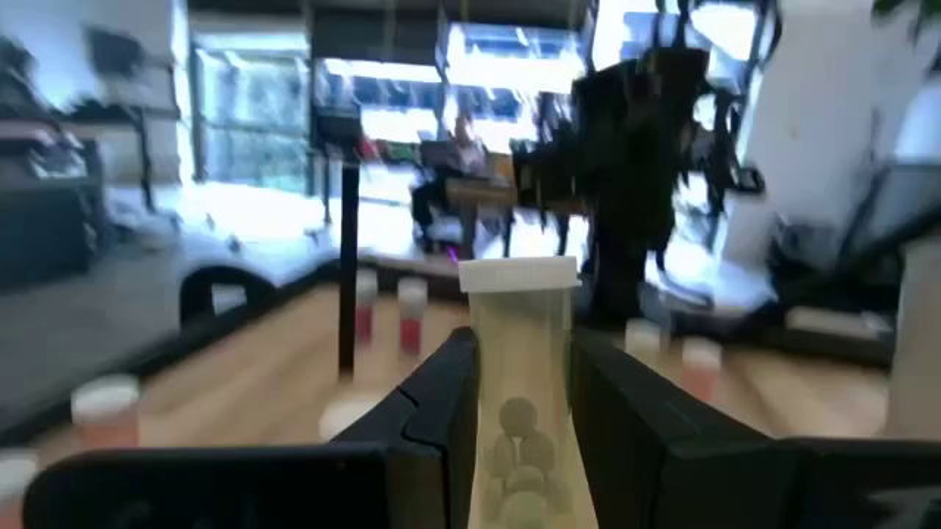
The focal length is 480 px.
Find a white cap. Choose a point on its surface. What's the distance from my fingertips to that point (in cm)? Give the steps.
Where the fingertips would meet: at (519, 352), depth ≈ 11.0 cm
White cap: at (518, 275), depth ≈ 9.8 cm
Ahead = object depth − fingertip depth = 9.8 − 11.0 = -1.2 cm
Right of the fingertips ≈ -0.1 cm
Down from the fingertips ≈ -1.8 cm
Distance = √(ahead² + right² + down²) = √((-1.2)² + (-0.1)² + (-1.8)²) = 2.2 cm
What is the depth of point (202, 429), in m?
0.304
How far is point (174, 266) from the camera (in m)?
2.591
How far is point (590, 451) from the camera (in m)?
0.086
